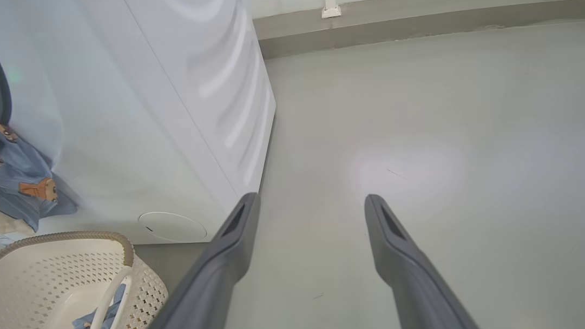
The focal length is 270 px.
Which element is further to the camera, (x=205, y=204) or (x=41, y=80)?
(x=205, y=204)

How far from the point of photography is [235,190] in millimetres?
419

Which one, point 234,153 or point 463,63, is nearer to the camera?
point 234,153

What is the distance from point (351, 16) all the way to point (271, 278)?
0.850m

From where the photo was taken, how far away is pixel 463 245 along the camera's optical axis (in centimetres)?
38.0

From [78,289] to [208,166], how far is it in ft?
1.246

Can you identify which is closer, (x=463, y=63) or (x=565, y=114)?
(x=565, y=114)

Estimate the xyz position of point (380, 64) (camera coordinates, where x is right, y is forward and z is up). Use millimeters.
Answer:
(256, 753, 292)

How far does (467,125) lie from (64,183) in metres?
0.695

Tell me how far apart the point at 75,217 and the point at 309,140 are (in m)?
0.447

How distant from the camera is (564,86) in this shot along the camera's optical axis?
537mm

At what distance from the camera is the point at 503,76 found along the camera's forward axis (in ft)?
1.979

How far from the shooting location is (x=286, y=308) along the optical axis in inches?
15.18

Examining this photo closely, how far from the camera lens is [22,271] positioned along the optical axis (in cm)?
42.3

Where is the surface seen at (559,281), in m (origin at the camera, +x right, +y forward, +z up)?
(0.346, 0.319, -0.152)

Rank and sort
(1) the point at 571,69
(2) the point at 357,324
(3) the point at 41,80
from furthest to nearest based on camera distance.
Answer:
(1) the point at 571,69 > (2) the point at 357,324 > (3) the point at 41,80

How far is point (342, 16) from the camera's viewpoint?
0.887 meters

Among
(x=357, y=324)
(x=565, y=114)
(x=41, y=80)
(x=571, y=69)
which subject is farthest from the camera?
(x=571, y=69)

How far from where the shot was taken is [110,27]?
0.211 m

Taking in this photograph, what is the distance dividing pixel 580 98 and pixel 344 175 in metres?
0.528

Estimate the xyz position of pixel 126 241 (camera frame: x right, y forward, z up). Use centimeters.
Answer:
(-22.2, 36.1, -10.3)

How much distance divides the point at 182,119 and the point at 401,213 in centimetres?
36.0

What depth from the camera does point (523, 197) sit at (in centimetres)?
40.2
